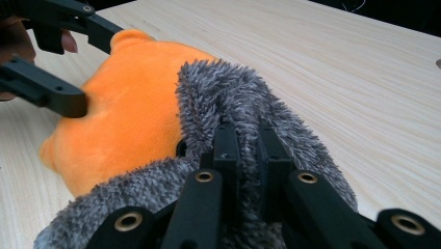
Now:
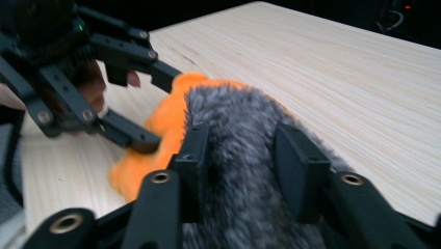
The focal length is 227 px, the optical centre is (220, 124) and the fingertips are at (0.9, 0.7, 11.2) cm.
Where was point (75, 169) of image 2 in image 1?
[11, 150]
